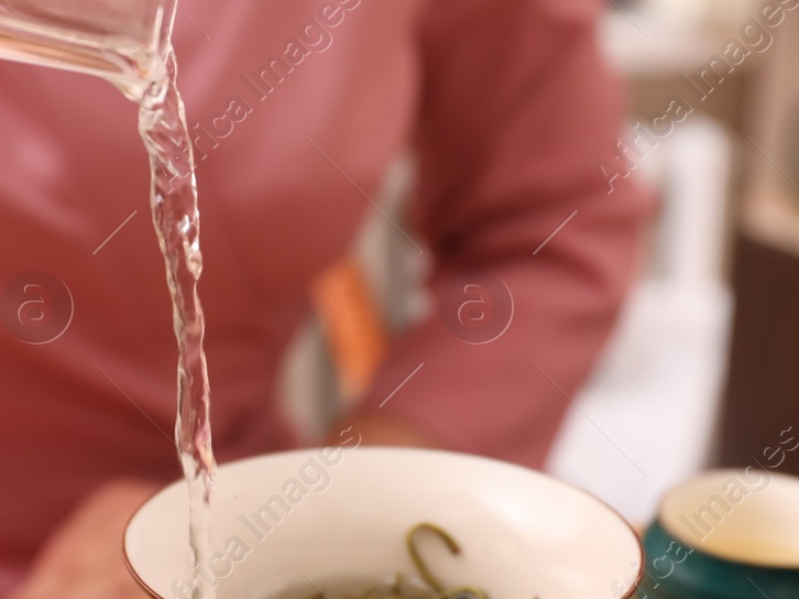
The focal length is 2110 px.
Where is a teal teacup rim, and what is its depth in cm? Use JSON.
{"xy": [387, 521], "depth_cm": 45.7}
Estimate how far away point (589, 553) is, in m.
0.423
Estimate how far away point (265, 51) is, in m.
0.616
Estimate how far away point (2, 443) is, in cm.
67.1
